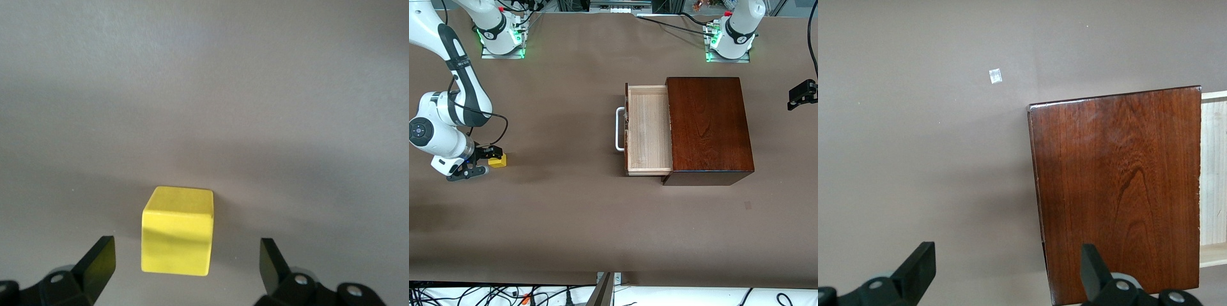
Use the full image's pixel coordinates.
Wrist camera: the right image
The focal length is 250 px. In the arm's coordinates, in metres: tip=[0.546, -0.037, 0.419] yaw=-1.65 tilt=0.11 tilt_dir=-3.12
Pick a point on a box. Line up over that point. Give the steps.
Box: at (1118, 191)
Going straight down, the gripper lands at: (1017, 146)
Offset right in the picture ~ 0.160 m
Offset up in the picture ~ -0.040 m
Picture right, in the arm's axes = (cos(yaw), sin(yaw)) = (cos(-1.65), sin(-1.65)) = (-0.079, -0.997)
Picture up, in the arm's axes = (-sin(yaw), cos(yaw)) = (0.997, -0.079)
Move = offset right * picture right + offset up * picture up = 0.160 * (-0.079, -0.997) + (-0.040) * (0.997, -0.079) = (-0.053, -0.156) m
New position = tip + move = (0.546, -0.037) + (-0.053, -0.156) = (0.493, -0.193) m
Distance to move = sqrt((-0.053)**2 + (-0.156)**2) = 0.165 m
Already lined up (within 0.02 m)? 0.165 >= 0.02, so no
